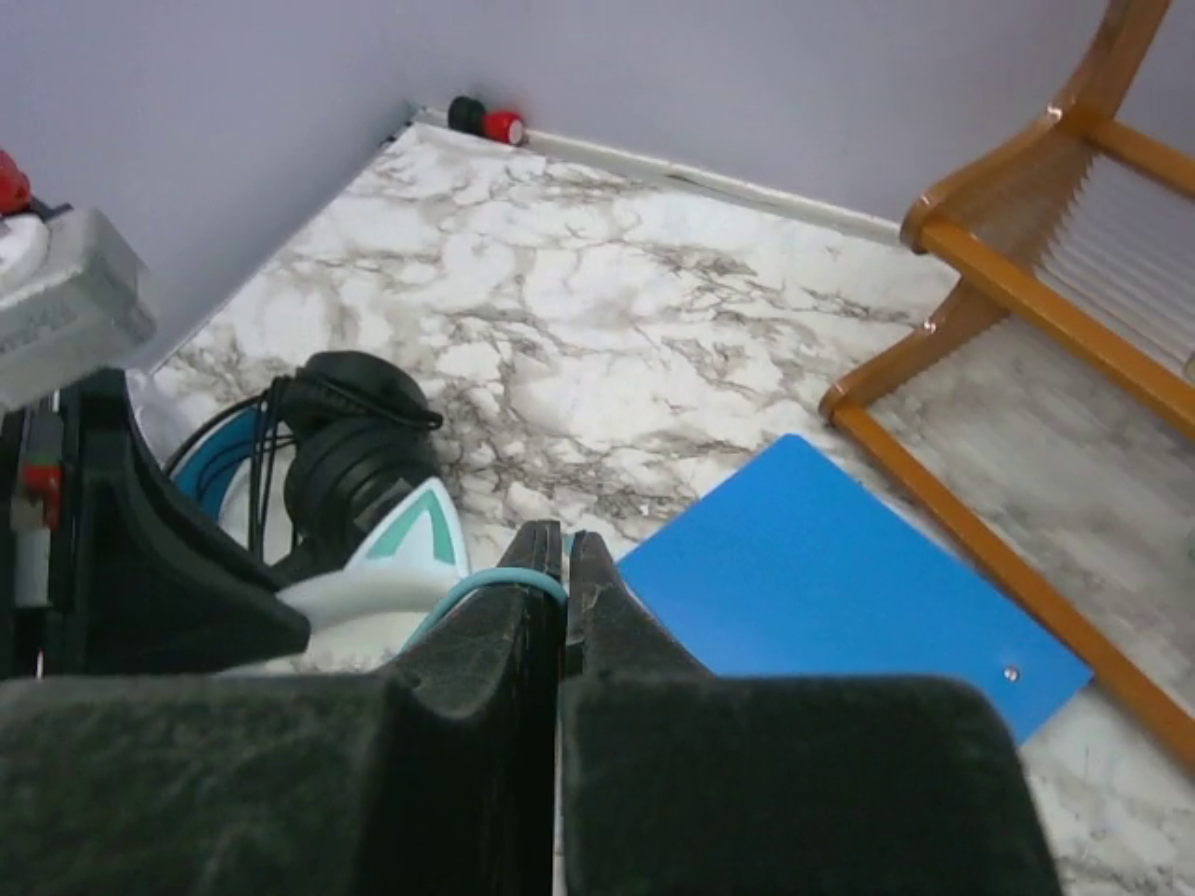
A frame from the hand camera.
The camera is 447 mm above the table.
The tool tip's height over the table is 313 mm.
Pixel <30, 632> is 267 mm above the table.
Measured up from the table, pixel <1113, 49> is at 212 mm.
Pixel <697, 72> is 94 mm above the table.
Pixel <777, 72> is 109 mm above the table.
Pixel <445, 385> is 0 mm above the table.
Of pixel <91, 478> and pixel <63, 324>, pixel <91, 478> is lower.
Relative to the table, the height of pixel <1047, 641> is 21 mm.
